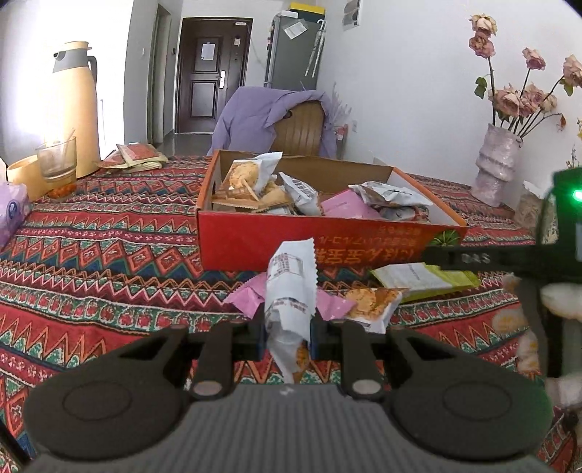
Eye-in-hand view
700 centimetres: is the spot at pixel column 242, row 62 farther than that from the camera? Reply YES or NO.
NO
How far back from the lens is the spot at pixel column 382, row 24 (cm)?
around 129 centimetres
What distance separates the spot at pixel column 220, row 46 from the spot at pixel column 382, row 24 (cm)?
around 338 centimetres
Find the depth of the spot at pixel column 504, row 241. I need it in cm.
around 45 centimetres
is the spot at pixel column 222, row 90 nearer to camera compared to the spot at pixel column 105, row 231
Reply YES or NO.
NO
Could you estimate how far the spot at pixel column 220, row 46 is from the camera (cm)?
around 354 centimetres
